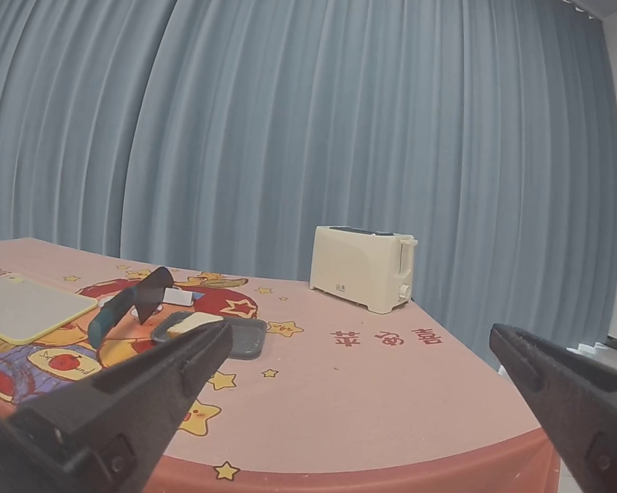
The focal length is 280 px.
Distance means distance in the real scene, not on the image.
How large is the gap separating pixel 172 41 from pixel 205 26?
0.18 meters

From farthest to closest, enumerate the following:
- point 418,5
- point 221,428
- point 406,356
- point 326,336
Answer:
point 418,5 > point 326,336 > point 406,356 > point 221,428

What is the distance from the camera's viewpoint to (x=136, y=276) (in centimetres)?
62.0

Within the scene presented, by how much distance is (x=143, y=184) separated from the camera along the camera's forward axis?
3.884 ft

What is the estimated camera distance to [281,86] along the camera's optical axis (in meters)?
1.14

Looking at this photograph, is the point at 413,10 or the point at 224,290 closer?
the point at 224,290

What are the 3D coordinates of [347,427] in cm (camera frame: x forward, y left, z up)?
(25.7, -3.2, -18.2)

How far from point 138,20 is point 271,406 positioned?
1.75 metres

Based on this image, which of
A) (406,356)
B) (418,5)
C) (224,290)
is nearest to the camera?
(406,356)

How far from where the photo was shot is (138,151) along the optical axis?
45.03 inches

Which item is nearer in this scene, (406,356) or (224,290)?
(406,356)

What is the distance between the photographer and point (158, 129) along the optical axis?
45.65 inches

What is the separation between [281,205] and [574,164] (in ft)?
6.02

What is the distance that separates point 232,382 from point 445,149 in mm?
1322

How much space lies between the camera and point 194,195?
4.055ft

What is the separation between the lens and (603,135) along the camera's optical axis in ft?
3.82

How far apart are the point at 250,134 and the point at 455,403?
120.4cm

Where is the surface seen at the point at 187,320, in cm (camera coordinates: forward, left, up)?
(40.5, 18.0, -11.3)

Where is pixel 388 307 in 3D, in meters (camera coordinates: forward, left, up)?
(0.562, -0.162, -0.130)

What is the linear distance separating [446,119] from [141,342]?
1.44 metres

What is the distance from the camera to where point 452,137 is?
1.19 metres

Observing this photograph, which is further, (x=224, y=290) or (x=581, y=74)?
(x=581, y=74)

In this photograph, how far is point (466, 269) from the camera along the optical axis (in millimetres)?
1300
